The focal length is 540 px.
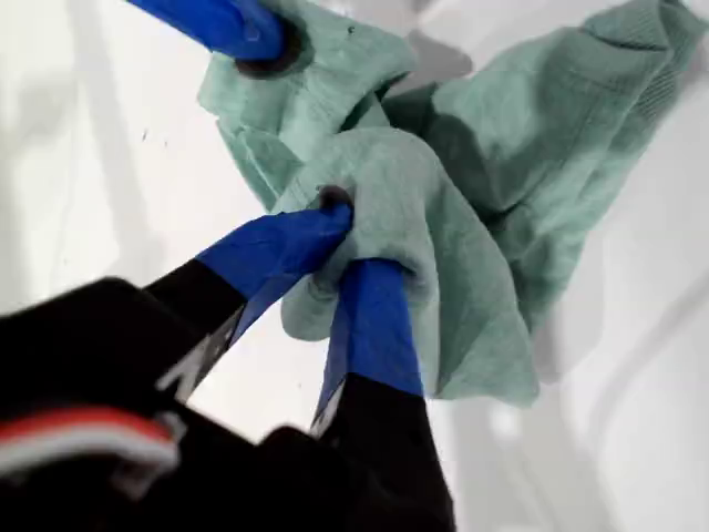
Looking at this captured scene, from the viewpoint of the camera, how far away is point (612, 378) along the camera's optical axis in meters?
0.23

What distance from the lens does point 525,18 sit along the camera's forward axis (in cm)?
22.4

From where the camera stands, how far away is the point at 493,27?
0.757ft

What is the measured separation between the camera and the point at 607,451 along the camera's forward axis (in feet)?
0.79

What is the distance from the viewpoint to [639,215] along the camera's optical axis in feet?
0.72

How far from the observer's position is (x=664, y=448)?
22.9 centimetres

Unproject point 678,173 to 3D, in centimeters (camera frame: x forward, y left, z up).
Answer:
(21.1, -12.6, 3.6)

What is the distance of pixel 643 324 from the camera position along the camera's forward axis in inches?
8.87

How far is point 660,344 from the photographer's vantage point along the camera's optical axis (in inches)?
8.81

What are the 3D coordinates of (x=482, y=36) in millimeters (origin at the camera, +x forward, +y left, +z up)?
(233, -56, 98)

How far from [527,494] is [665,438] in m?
0.07

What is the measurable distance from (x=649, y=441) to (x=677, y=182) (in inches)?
4.27

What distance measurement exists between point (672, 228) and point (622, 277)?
0.03m

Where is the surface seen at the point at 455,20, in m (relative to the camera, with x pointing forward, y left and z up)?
(0.238, -0.046, 0.107)

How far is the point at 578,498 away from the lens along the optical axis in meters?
0.25
